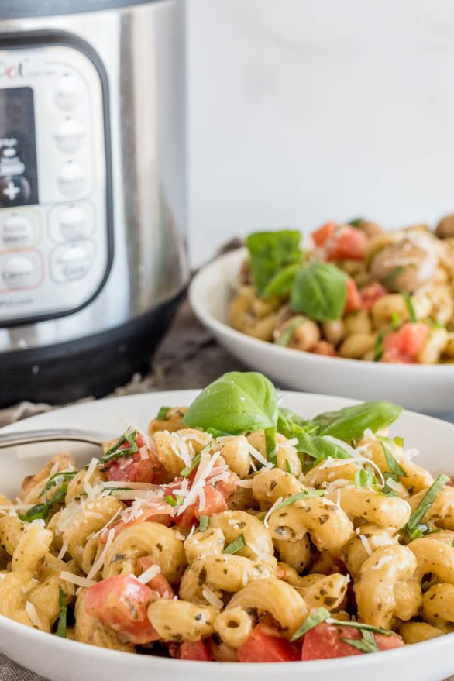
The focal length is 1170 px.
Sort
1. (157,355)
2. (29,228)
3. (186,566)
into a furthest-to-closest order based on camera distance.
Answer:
1. (157,355)
2. (29,228)
3. (186,566)

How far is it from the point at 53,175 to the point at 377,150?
2.36 ft

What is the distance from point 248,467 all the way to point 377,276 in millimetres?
399

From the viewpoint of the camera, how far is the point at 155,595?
605mm

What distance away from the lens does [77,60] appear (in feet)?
2.91

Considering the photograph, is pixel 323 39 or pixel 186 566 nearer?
pixel 186 566

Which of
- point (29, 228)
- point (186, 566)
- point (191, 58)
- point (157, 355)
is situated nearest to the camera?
point (186, 566)

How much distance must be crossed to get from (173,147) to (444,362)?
0.30 metres

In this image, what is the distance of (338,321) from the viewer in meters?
1.02

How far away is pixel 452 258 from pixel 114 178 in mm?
350

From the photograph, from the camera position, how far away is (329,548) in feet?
2.15

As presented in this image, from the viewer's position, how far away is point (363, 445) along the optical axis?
0.74m

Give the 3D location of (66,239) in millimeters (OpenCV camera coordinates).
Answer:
(-127, -79, 920)

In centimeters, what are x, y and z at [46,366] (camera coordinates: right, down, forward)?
(-15, 2, 96)

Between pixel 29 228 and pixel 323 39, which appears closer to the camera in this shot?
pixel 29 228

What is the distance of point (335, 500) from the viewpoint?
0.67 m

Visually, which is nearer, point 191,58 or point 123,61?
point 123,61

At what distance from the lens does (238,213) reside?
1557 mm

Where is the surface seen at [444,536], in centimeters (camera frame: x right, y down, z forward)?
(13, 12, 69)

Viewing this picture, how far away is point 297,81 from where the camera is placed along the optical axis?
1.48 metres

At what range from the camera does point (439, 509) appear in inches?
28.2

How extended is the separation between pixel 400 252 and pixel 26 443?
0.40 meters

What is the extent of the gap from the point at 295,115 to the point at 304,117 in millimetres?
12
